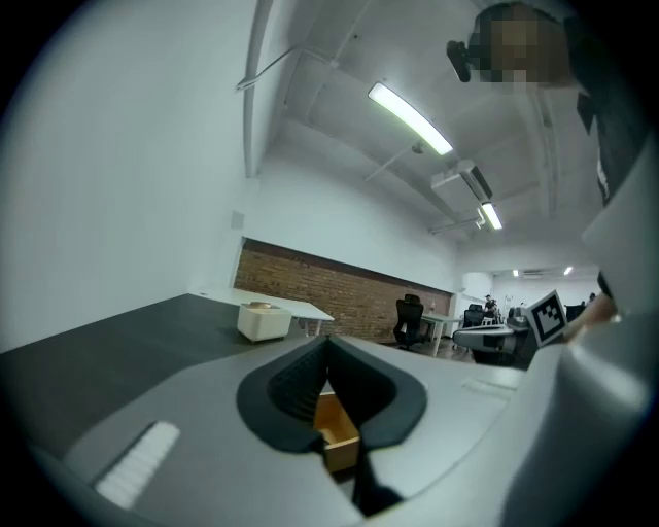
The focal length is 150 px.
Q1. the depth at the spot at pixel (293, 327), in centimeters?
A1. The spot at pixel (293, 327) appears at a camera distance of 85.9 cm.

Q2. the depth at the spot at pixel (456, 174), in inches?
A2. Along the camera's viewing axis, the spot at pixel (456, 174) is 62.7 in out.

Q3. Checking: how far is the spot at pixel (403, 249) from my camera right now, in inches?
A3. The camera is separated from the spot at pixel (403, 249) by 114.0 in.

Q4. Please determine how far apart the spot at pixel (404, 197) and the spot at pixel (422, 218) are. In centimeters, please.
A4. The direct distance between the spot at pixel (404, 197) and the spot at pixel (422, 218) works out to 81.8 cm.

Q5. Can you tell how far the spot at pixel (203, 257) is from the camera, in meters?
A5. In this image, the depth of the spot at pixel (203, 257) is roughly 1.061 m.

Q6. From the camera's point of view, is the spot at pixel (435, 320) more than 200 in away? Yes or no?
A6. No.

